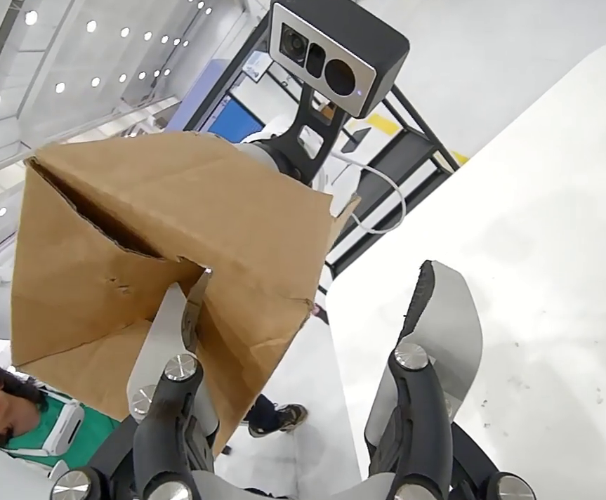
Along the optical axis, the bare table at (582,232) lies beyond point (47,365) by 8 inches.
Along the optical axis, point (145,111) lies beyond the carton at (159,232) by 213 inches.
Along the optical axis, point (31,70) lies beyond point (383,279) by 148 inches.
